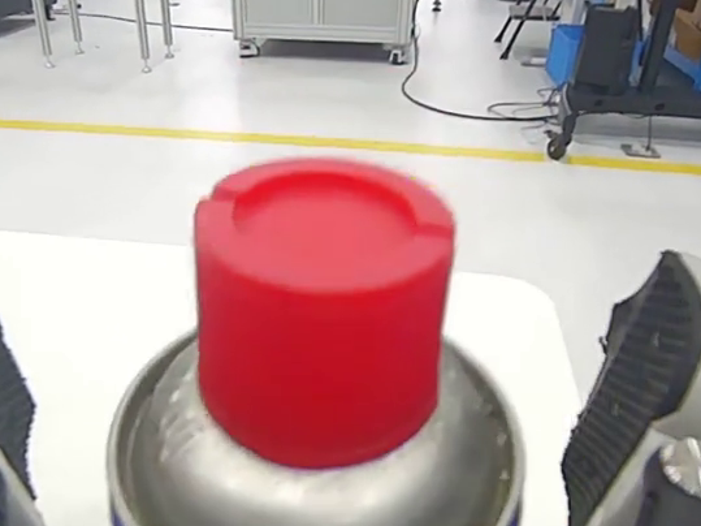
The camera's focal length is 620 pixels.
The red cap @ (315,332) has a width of 1.2 in.
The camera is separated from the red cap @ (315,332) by 2.6 in.
